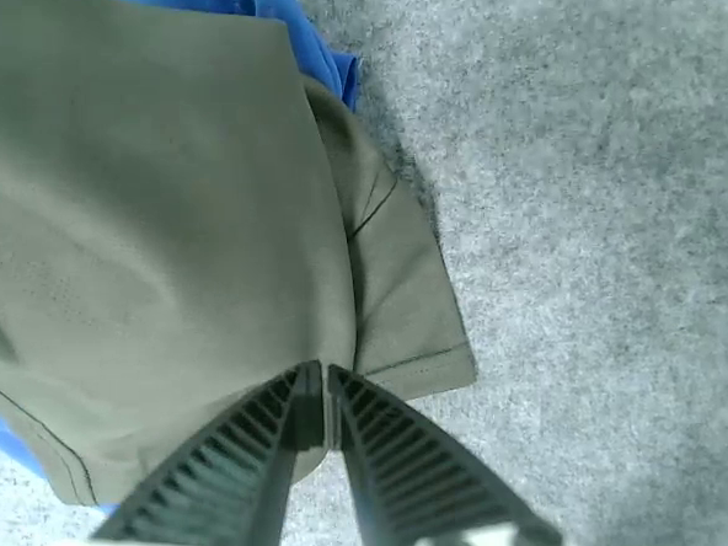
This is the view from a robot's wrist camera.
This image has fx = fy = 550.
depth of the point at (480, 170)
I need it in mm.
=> 239 mm
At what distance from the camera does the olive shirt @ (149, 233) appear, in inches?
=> 5.3 in
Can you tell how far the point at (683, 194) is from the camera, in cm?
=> 23.0 cm
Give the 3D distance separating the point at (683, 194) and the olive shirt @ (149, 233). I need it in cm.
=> 20.6 cm
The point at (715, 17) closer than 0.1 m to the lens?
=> no
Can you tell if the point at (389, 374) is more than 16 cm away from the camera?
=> yes
